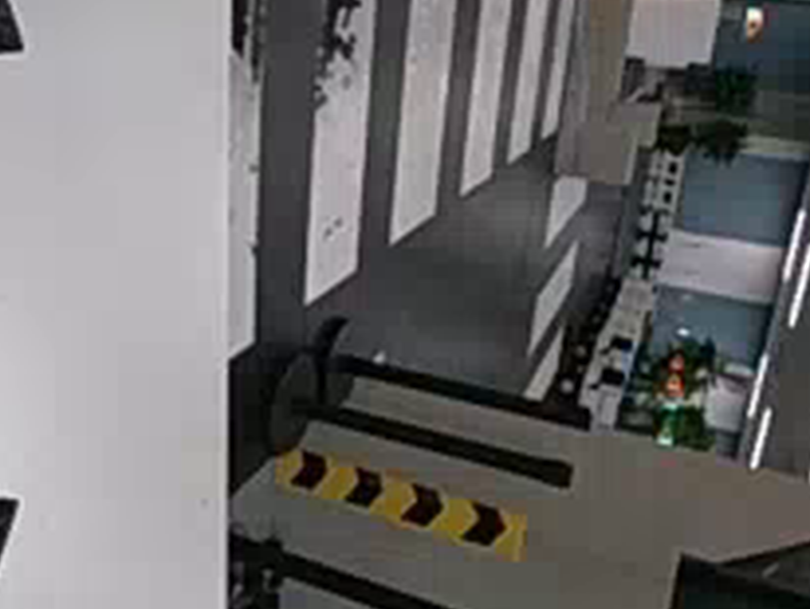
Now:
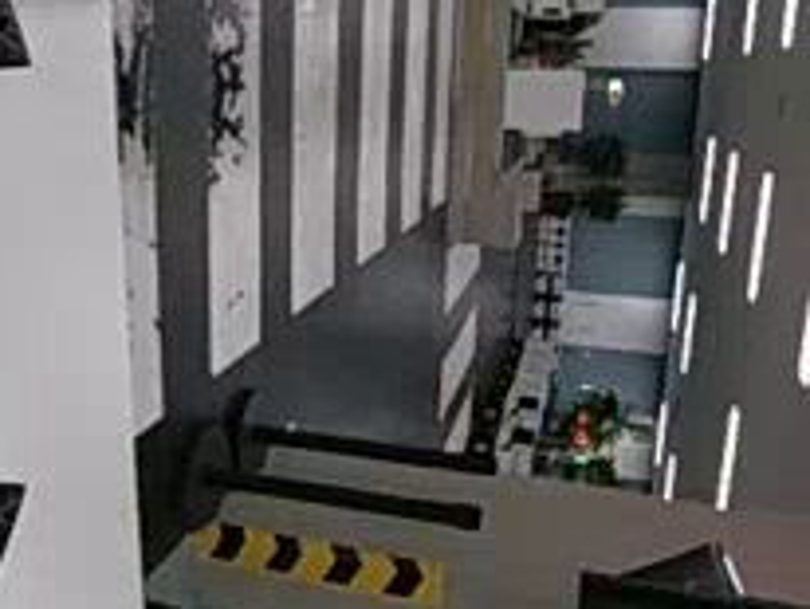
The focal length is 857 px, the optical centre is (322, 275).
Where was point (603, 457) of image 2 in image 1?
[694, 406]
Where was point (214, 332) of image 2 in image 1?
[310, 258]
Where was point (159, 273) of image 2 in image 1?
[259, 196]
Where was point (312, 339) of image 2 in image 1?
[408, 269]
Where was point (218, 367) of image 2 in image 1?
[312, 295]
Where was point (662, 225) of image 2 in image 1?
[785, 169]
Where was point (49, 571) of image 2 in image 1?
[129, 566]
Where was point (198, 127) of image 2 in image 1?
[308, 46]
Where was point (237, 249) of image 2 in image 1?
[340, 175]
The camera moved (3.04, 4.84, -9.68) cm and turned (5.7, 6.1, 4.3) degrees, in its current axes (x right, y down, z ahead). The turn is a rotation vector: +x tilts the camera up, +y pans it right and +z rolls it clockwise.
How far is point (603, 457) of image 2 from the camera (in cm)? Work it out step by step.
Match in image 1: (694, 406)
Lens distortion: small
Corrected for the turn = (694, 406) rotated by (-5.7, -6.1, -4.3) degrees = (607, 463)
Parallax in y = 463 − 457 = 6 px, too small to triangulate
Estimated depth ≈ 1064.9 cm
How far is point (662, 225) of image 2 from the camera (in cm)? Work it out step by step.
Match in image 1: (785, 169)
Lens distortion: small
Corrected for the turn = (785, 169) rotated by (-5.7, -6.1, -4.3) degrees = (664, 229)
Parallax in y = 229 − 225 = 4 px, too small to triangulate
Estimated depth ≈ 1373.0 cm
